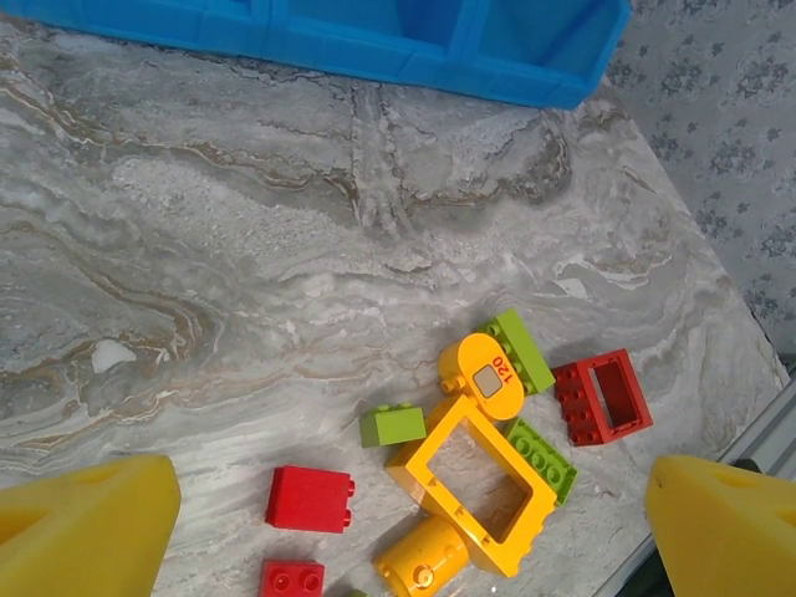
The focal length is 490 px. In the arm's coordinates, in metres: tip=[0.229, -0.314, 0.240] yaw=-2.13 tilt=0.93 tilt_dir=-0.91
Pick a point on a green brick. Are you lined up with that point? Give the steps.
Green brick: pixel (388, 425)
Going straight down, the gripper lands at: (251, 499)
Gap right in the picture ≈ 0.072 m
Gap up in the picture ≈ 0.041 m
Picture right, in the arm's axes = (cos(yaw), sin(yaw)) = (cos(-2.13), sin(-2.13)) = (-0.531, -0.848)
Picture up, in the arm's axes = (-sin(yaw), cos(yaw)) = (0.848, -0.531)
Move = gap right × picture right + gap up × picture up = 0.072 × (-0.531, -0.848) + 0.041 × (0.848, -0.531) = (-0.003, -0.083) m
New position = tip + move = (0.229, -0.314) + (-0.003, -0.083) = (0.226, -0.397) m
Length of the move = √((-0.003)² + (-0.083)²) = 0.083 m
Lined up (within 0.02 m)? 0.083 ≥ 0.02, so no
